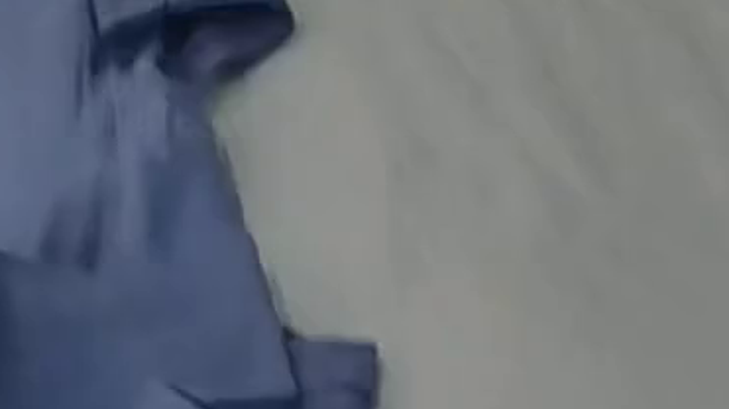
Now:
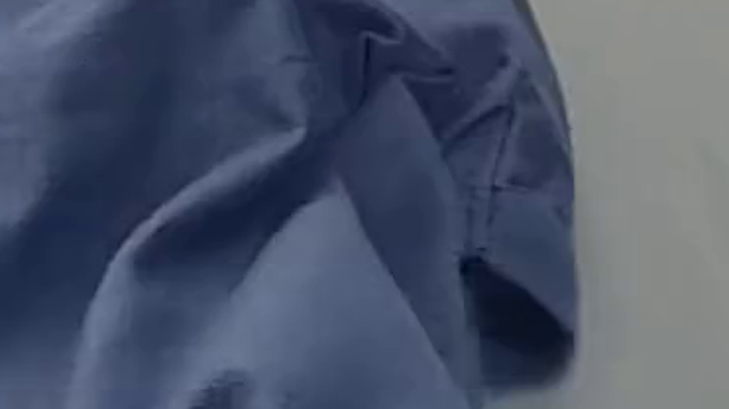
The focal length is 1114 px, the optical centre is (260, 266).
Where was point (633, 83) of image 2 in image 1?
[379, 17]
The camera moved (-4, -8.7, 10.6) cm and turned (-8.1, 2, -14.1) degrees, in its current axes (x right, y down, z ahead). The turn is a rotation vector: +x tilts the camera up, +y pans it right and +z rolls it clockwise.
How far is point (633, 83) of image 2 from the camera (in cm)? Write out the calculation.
Same point in image 1: (379, 17)
Lens distortion: too large to triangulate
Depth ≈ 28.0 cm
